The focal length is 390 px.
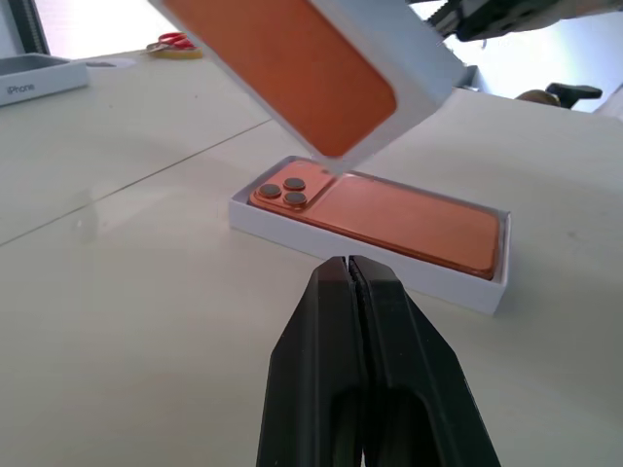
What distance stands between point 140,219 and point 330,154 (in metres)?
0.166

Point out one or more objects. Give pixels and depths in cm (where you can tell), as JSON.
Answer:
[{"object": "lid", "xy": [408, 72]}, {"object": "phone", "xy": [390, 216], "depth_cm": 24.7}, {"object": "box", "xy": [374, 254]}]

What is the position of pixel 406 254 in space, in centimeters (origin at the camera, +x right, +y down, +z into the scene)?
(5.4, 1.1, 22.0)

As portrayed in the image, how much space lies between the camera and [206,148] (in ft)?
1.185

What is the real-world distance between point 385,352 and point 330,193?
209mm

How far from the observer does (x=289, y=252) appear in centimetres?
24.2

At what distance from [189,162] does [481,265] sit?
0.809 ft

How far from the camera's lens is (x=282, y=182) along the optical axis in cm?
27.0

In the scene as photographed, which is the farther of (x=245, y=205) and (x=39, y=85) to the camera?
(x=39, y=85)

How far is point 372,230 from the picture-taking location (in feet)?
0.762

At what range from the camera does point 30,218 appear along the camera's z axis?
0.251 meters

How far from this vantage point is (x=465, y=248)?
22.3cm

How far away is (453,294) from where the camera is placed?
0.689 feet

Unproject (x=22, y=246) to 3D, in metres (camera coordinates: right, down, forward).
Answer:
(-0.171, 0.007, 0.226)

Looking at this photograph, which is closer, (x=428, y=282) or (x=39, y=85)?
(x=428, y=282)

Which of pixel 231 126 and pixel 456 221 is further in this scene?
pixel 231 126

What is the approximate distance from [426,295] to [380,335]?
16.2 cm

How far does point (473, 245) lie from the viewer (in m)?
0.225
